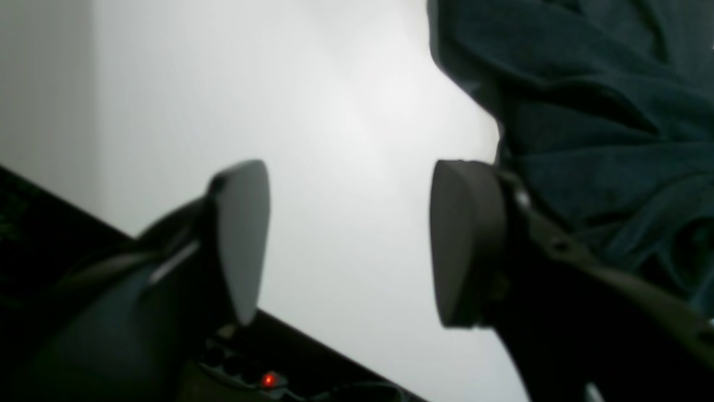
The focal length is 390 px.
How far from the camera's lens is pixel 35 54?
0.20 meters

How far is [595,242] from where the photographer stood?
23.4 cm

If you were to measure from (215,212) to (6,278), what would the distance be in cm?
92.5

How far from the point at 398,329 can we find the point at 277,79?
160 mm

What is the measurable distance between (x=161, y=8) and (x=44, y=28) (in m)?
0.06

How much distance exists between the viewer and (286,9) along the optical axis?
0.24m

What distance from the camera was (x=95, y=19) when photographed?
0.22 meters

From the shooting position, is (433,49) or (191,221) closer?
(191,221)

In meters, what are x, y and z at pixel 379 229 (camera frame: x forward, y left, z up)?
(0.228, -0.013, -0.017)

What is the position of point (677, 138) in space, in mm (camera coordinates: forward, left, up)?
(248, -203, 39)

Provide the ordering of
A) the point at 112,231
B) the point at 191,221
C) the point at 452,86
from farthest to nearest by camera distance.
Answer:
the point at 452,86, the point at 112,231, the point at 191,221

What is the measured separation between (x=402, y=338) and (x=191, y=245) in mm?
166

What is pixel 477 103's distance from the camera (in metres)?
0.26

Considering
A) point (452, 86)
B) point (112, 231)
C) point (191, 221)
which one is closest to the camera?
point (191, 221)

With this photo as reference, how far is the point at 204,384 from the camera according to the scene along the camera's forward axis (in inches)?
31.83

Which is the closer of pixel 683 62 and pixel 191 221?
pixel 191 221

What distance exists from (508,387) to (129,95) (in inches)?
10.50

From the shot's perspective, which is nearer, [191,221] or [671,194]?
[191,221]

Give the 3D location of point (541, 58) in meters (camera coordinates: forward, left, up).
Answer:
(0.247, -0.115, 0.089)

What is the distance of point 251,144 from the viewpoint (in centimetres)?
22.1

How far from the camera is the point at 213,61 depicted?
0.23 metres

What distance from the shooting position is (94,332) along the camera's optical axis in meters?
0.06
